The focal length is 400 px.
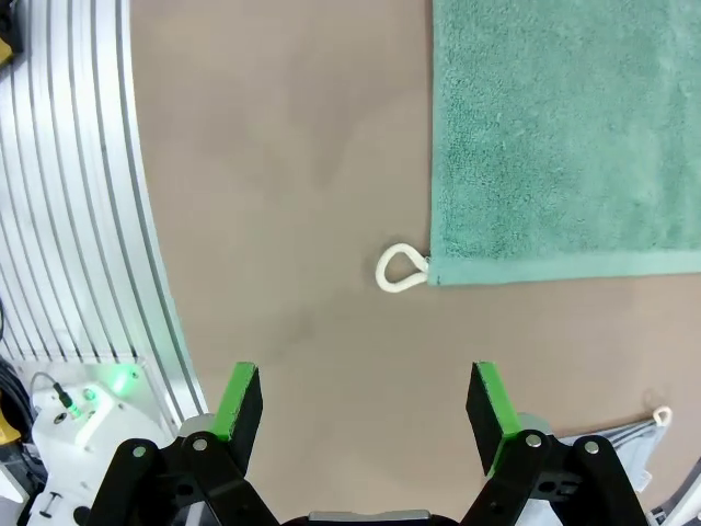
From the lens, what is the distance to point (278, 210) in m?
0.21

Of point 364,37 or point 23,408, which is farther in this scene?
point 23,408

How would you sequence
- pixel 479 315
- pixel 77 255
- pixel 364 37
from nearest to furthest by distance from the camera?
pixel 364 37, pixel 479 315, pixel 77 255

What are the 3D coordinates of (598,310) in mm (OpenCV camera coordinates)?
(174, 29, 245)

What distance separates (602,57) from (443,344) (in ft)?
0.68

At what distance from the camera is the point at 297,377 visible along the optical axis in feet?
0.83

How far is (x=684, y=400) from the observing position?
297 mm

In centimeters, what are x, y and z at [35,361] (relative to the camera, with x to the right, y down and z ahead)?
(-42.5, 12.3, 40.5)

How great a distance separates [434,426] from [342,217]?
0.562 ft

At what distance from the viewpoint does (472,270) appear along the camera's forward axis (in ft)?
0.75

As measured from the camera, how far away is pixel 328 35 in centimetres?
17.6

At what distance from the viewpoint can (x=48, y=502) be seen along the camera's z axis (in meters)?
0.27

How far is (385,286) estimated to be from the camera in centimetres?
22.5

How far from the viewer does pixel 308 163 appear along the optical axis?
0.660 ft

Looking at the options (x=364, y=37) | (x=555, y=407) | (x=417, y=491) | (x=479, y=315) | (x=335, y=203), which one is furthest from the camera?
(x=417, y=491)

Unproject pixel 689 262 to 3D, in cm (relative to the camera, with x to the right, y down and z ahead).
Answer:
(26.5, -0.5, 23.3)

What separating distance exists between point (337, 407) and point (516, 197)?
178 mm

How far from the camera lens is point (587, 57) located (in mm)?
179

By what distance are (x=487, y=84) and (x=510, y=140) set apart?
0.03 m

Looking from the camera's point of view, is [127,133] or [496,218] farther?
[127,133]

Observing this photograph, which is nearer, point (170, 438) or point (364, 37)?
point (364, 37)

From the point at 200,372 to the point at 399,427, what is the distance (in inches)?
5.75

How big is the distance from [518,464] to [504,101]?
0.18 m
